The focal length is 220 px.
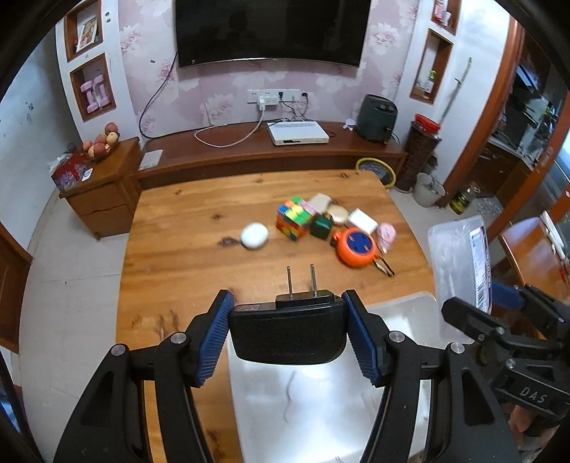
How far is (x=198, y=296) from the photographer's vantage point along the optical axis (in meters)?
0.339

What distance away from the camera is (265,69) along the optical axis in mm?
998

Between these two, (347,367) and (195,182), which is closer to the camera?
(347,367)

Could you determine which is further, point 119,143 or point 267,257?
point 119,143

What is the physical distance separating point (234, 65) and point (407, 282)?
1.320m

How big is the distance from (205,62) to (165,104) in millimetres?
375

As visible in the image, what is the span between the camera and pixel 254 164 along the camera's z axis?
1.121 m

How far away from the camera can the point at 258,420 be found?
23.2cm

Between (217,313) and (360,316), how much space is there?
0.063m

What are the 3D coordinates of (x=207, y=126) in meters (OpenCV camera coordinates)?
(-0.511, -0.730, 1.231)

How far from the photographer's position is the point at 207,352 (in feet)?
0.240

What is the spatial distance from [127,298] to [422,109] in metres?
1.972

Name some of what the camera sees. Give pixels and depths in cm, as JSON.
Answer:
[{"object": "wooden table", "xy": [185, 256], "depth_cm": 38.1}, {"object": "white open bin", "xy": [332, 398], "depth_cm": 26.0}, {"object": "black plastic plug adapter", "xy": [286, 329], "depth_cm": 9.5}]

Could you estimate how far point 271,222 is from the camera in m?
0.444

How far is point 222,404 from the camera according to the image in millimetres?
242

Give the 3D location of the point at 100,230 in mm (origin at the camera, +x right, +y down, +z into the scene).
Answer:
(-1187, -50, 1031)

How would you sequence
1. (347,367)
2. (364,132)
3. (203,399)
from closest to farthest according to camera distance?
1. (203,399)
2. (347,367)
3. (364,132)

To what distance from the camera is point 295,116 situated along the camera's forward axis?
51.49 inches
